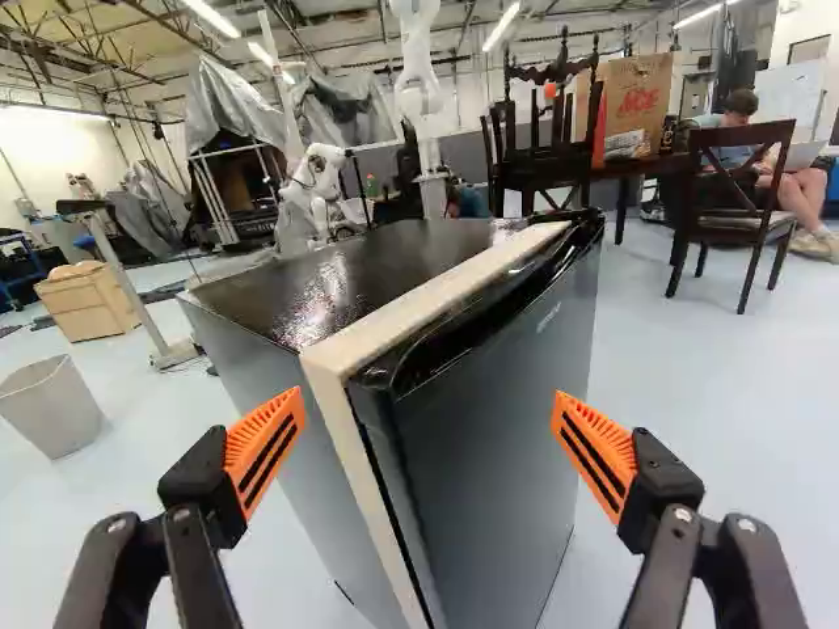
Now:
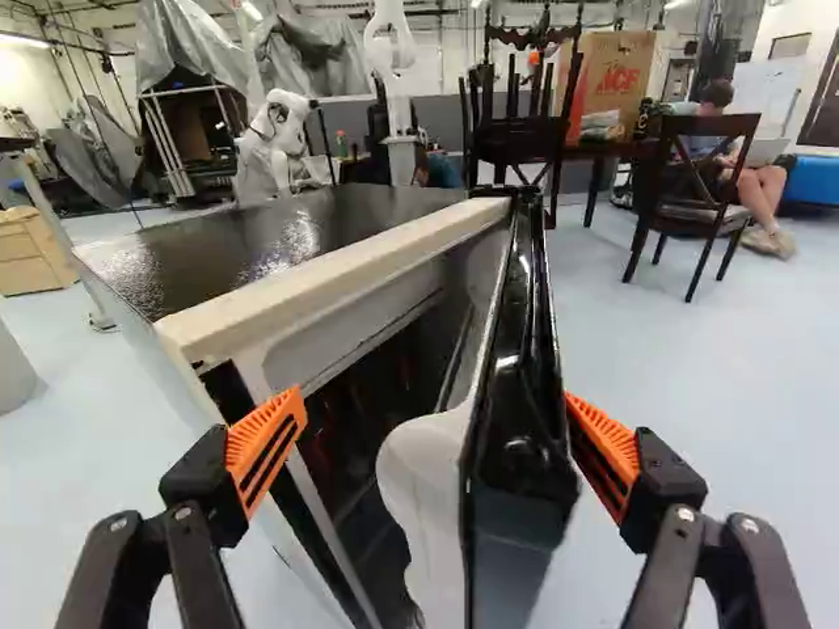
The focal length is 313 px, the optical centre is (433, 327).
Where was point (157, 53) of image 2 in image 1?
[204, 119]
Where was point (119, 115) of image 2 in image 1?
[170, 176]
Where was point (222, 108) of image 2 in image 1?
[262, 163]
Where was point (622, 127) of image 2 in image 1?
[648, 145]
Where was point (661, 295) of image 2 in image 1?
[709, 308]
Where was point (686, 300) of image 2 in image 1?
[738, 312]
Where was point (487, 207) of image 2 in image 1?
[552, 231]
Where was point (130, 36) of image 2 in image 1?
[179, 106]
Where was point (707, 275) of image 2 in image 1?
[757, 285]
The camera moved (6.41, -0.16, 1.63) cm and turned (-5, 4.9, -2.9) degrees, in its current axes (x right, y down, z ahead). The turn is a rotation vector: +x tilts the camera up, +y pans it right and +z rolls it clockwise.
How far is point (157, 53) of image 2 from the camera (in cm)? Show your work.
Match in image 1: (204, 119)
Lens distortion: too large to triangulate
Estimated depth ~ 344.2 cm
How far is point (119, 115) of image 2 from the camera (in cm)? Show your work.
Match in image 1: (170, 176)
Lens distortion: too large to triangulate
Estimated depth ~ 542.8 cm
